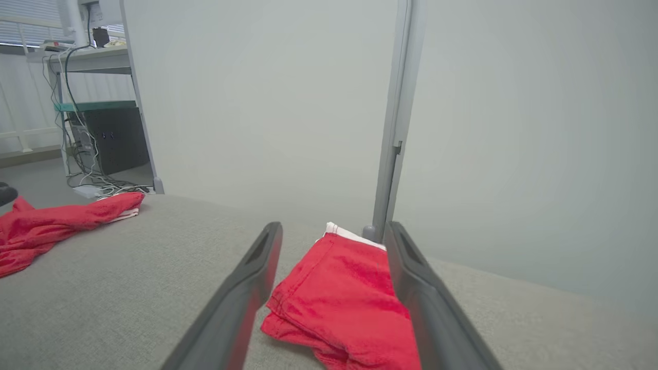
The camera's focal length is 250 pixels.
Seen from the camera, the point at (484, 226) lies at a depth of 25 inches.
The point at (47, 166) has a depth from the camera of 71 inches.
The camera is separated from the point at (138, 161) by 74 inches.
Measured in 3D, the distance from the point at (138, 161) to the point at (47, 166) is 27 inches.
